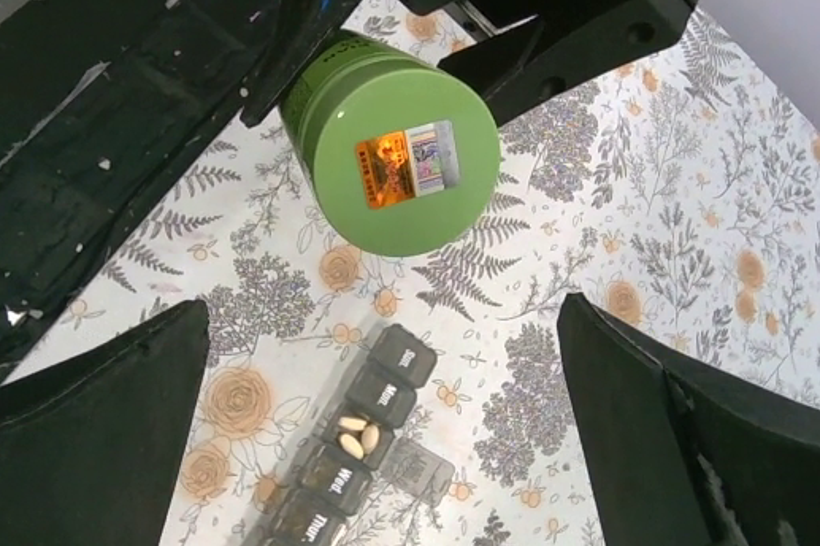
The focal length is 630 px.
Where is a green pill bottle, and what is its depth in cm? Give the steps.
Pixel: (394, 137)
Opposite edges: (331, 224), (444, 73)
Apparent span = sqrt((444 - 331)^2 + (224 - 73)^2) = 189 px
True span ≈ 4.6 cm
Depth = focal length * true span / apparent span = 630 * 4.6 / 189 = 15.3 cm
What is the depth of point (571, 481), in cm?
45.7
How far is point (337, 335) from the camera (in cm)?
40.4
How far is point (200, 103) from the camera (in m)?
0.402
